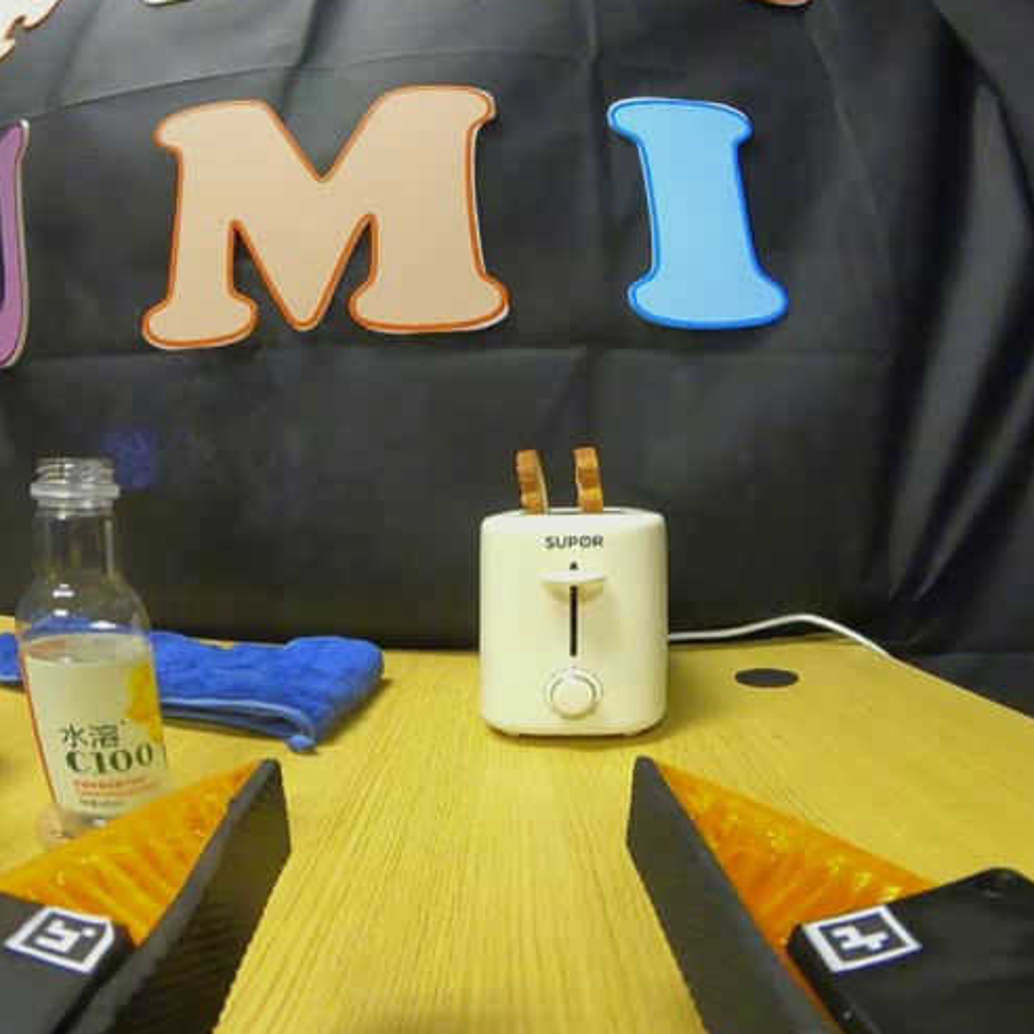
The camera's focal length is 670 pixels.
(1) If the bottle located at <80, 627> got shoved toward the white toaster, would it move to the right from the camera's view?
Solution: yes
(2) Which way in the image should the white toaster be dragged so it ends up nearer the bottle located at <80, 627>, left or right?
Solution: left
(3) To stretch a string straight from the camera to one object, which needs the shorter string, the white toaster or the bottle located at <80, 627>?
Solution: the bottle
